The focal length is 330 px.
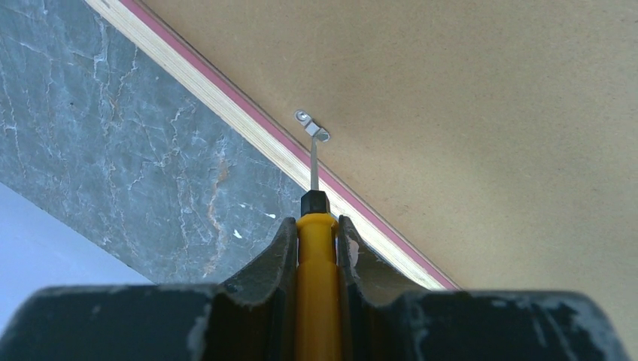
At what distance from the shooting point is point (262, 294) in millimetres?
65

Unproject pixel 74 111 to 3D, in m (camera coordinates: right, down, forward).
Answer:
(-0.187, -0.052, 0.241)

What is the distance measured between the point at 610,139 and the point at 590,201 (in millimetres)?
36

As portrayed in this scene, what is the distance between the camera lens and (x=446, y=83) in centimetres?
14.9

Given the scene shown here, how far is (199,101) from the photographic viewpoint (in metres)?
0.205

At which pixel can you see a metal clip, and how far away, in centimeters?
(314, 127), 17.9 centimeters

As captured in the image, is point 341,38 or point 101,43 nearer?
point 341,38

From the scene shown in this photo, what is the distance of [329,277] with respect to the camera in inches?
4.10

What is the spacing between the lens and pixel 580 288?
0.664 ft

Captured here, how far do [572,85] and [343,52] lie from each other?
0.099 metres

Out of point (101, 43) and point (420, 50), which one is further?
point (101, 43)

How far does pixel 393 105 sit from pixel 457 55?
3.6 centimetres

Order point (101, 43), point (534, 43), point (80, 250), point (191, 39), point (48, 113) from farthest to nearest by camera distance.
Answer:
1. point (80, 250)
2. point (48, 113)
3. point (101, 43)
4. point (191, 39)
5. point (534, 43)

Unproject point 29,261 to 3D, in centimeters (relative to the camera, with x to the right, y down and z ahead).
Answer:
(-34.3, 9.3, 37.5)

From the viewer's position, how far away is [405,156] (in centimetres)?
17.8

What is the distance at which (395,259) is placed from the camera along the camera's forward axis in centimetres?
21.9

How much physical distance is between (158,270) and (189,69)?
278mm

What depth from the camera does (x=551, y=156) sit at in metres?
0.156
